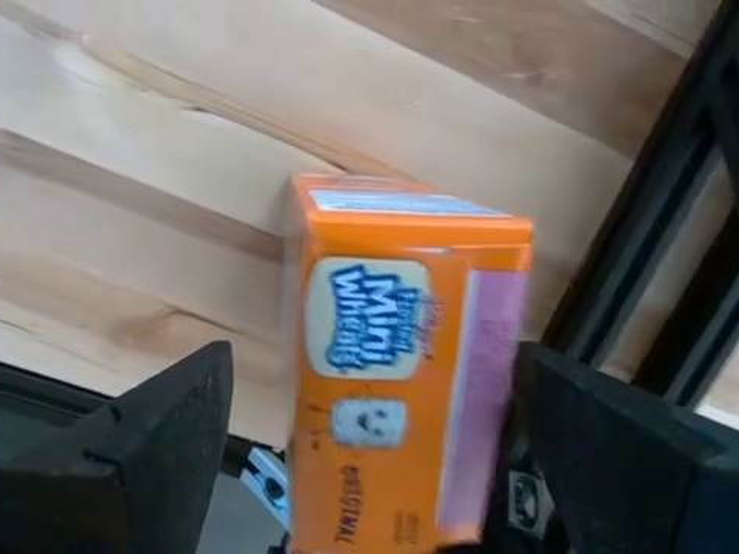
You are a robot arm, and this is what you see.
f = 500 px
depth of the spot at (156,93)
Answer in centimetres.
18.8 centimetres

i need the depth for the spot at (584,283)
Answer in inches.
9.1 inches

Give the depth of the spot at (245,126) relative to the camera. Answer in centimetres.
19.7 centimetres

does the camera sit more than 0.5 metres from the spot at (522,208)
no

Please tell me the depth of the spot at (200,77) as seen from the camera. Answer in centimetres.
18.9 centimetres

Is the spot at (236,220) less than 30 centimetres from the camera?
yes

